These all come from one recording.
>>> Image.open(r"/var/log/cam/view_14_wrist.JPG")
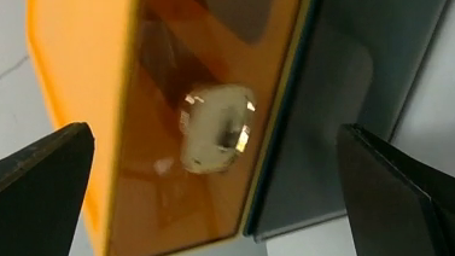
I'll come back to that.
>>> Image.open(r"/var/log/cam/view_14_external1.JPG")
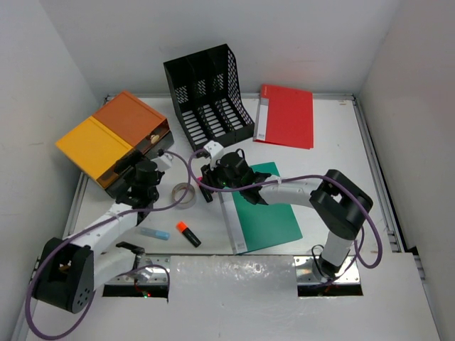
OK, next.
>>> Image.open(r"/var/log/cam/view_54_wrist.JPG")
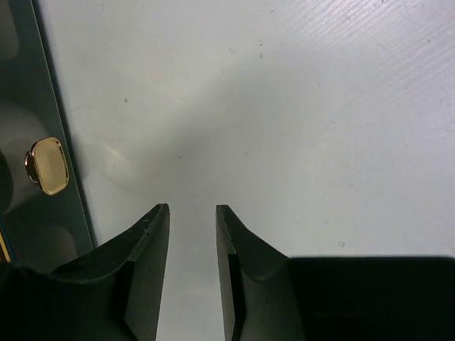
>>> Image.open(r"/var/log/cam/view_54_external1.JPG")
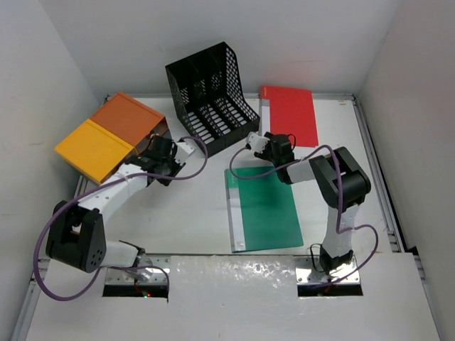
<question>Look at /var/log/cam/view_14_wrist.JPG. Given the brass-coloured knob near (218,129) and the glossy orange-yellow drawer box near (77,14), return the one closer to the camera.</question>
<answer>brass-coloured knob</answer>
